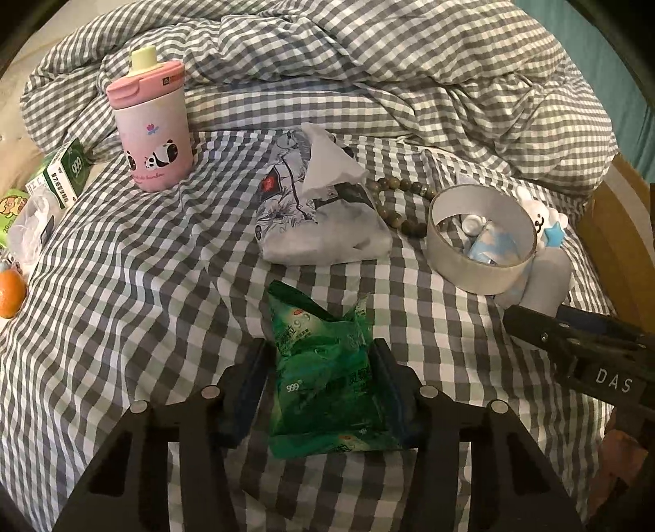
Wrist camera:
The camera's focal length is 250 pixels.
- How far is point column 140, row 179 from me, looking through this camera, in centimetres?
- 21.1 cm
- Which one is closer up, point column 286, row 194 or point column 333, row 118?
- point column 286, row 194
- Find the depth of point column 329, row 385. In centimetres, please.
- 9.4 cm
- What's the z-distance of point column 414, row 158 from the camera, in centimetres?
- 25.0 cm
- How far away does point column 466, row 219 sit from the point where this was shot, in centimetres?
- 18.2 cm
